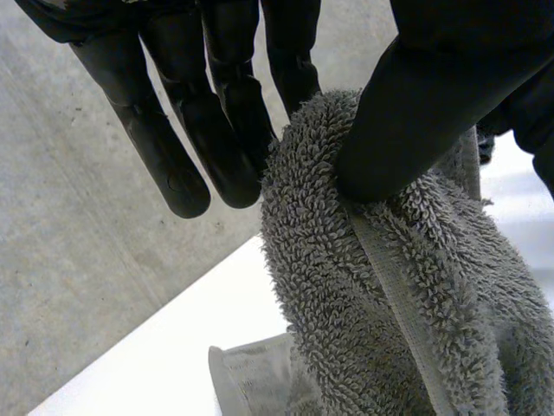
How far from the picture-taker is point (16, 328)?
1.870 ft

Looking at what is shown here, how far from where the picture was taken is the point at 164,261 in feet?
2.405

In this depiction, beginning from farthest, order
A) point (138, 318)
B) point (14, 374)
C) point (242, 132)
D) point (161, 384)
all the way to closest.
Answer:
point (138, 318) > point (14, 374) > point (161, 384) > point (242, 132)

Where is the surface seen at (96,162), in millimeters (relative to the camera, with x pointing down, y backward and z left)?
(-96, -670, 360)

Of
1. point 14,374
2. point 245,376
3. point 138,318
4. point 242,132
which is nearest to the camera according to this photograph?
point 242,132

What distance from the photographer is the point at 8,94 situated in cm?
59.5

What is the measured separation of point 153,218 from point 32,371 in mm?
336

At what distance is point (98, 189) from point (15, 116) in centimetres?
18.1

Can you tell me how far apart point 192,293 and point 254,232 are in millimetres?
239

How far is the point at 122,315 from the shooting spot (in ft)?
2.204

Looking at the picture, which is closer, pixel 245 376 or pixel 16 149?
pixel 245 376

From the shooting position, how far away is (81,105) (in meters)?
0.664

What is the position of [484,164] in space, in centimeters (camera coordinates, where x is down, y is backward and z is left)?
(-8.0, -57.8, -35.4)

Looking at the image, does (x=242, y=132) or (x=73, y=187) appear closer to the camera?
(x=242, y=132)

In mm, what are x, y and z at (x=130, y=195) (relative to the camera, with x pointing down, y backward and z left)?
(-32, -703, 306)

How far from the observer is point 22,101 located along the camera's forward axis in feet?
1.986

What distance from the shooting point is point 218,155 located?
0.125 m

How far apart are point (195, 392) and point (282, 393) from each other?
12.9cm

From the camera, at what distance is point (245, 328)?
46.7 cm

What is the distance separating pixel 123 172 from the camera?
0.699 m

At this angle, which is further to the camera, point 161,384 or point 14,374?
point 14,374

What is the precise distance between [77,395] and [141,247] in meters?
0.280

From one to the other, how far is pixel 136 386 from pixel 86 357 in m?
0.231
